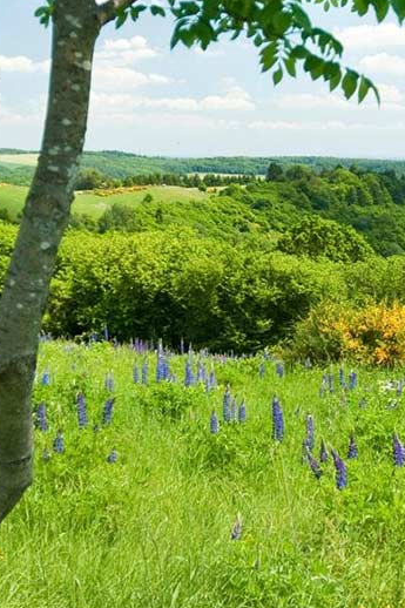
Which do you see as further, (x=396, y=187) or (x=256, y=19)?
(x=396, y=187)

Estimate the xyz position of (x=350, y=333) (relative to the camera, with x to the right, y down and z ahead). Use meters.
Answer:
(2.60, 0.52, 13.00)

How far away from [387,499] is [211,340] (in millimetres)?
14835

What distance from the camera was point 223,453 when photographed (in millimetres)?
5824

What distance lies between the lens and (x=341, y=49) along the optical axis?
1.96 meters

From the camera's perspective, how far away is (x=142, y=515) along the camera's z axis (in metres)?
4.67

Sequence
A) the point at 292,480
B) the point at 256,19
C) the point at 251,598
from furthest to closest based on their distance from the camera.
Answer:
the point at 292,480 > the point at 251,598 > the point at 256,19

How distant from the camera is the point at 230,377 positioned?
380 inches

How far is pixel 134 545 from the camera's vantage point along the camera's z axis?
14.0ft

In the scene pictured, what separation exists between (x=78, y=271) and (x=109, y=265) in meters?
1.04

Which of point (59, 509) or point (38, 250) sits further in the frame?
point (59, 509)

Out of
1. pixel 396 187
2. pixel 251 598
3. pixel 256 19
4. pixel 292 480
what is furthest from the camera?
pixel 396 187

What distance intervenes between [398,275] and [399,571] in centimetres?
1238

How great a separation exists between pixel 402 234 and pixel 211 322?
72.0ft

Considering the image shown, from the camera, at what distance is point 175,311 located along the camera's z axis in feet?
65.3

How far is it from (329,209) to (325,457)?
3690cm

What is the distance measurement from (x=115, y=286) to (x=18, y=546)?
15.8 m

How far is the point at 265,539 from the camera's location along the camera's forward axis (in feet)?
14.0

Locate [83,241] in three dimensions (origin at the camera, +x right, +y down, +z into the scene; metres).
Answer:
(-3.57, -1.91, 22.57)

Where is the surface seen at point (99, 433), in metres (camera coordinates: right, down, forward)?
(-0.80, 1.00, 5.88)

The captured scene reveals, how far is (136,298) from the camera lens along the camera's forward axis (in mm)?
20024

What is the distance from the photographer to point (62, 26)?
88.6 inches

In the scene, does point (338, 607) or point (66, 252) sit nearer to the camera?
point (338, 607)
